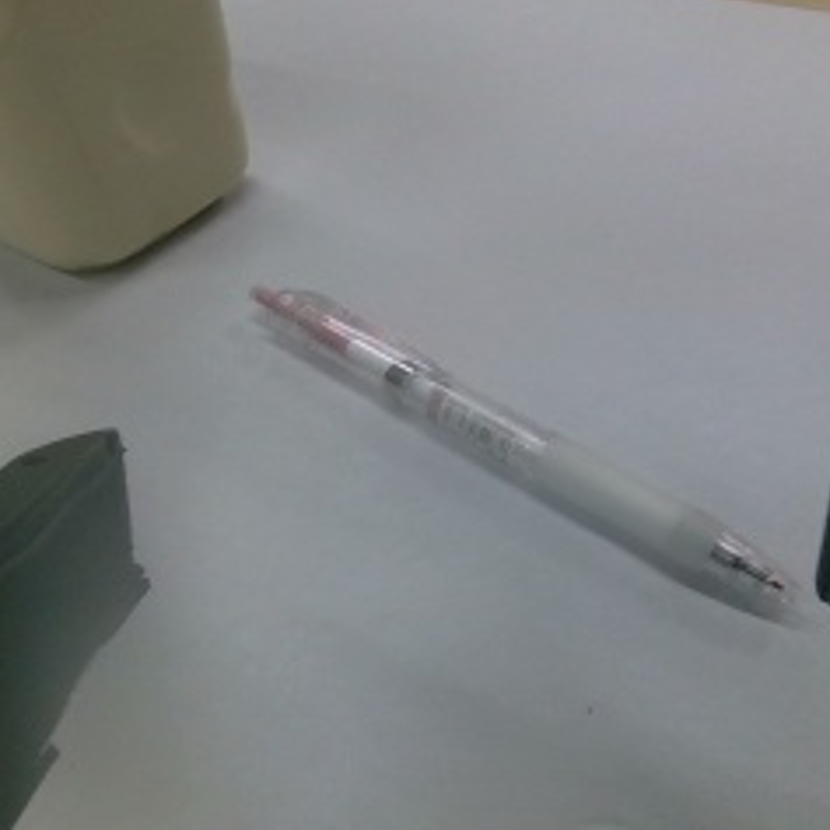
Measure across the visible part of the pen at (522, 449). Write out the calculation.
Real span ≈ 14.6 cm
Opposite edges: (253, 297), (789, 601)
Span in pixels = √((789 - 253)² + (601 - 297)²) = 616 px
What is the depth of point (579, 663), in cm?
13.9
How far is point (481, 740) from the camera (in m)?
0.130
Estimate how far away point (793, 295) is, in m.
0.206
